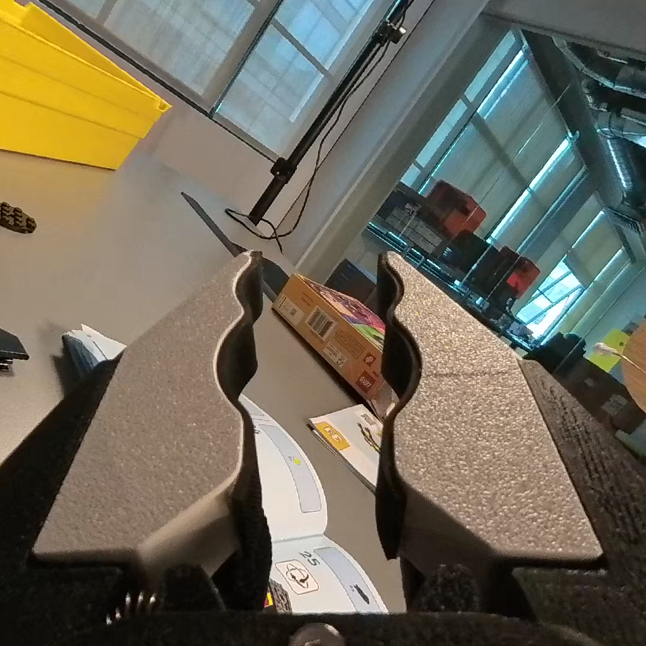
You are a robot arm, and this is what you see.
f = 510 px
In three-dimensional space, how far apart are the spot at (321, 239) and the spot at (492, 101) (feet)? 7.1 feet
Between the spot at (329, 308) and the spot at (580, 58), which is further from where the shot was taken? The spot at (580, 58)
How far away does the spot at (321, 239) sit from the point where this was shot (feet)? 12.7 feet
Check the photo: how much farther is the spot at (645, 349) than the spot at (58, 609) (feet)? 1.0 feet
how far away is the spot at (492, 101) from the camera in this shot
Measure in feet. 14.8 feet
